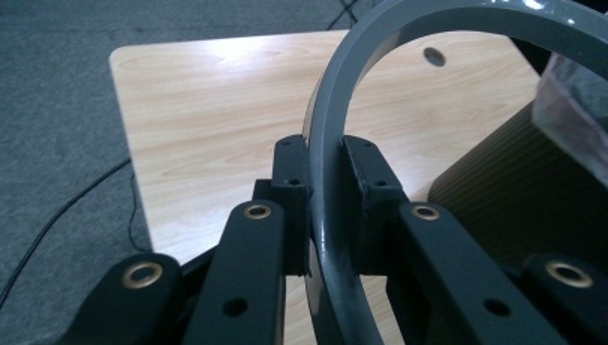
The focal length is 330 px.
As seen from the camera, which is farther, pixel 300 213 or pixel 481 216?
pixel 481 216

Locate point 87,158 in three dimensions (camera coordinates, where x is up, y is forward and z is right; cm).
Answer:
(4.3, 98.2, -65.8)

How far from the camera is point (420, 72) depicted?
23.29 inches

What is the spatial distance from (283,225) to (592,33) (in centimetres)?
18.5

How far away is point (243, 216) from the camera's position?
75 millimetres

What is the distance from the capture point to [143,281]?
5.9 cm

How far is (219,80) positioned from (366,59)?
37.2 centimetres

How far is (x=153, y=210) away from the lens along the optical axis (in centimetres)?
35.7

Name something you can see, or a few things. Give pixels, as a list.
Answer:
- cable (53,219)
- grey ring (327,219)

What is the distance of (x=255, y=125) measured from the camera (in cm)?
44.3

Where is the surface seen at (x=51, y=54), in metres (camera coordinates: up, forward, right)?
(0.400, 1.096, -0.857)

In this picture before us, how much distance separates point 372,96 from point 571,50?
36.9cm

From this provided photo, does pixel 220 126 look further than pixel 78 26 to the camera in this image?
No

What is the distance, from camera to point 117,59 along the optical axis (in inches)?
16.93

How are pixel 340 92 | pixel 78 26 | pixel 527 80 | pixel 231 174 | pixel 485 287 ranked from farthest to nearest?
pixel 78 26 > pixel 527 80 > pixel 231 174 > pixel 340 92 > pixel 485 287

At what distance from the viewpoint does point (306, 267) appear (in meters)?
0.09

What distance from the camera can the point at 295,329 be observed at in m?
0.34

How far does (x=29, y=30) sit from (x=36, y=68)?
167 mm
